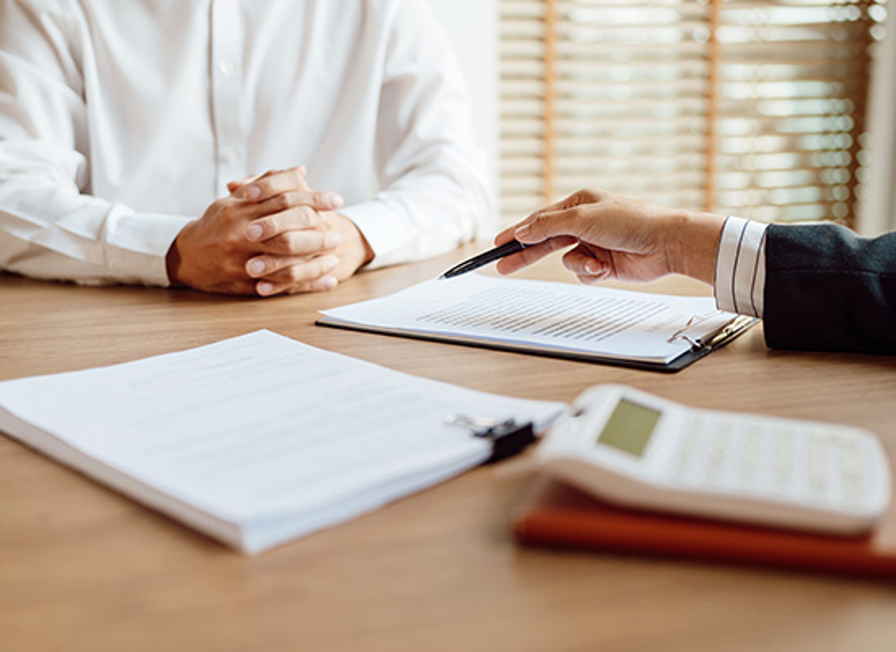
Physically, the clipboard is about 32.0 cm in length.
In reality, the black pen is 1.0 cm wide.
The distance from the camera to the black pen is 98.9 cm.
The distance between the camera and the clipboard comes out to 87.3 cm.
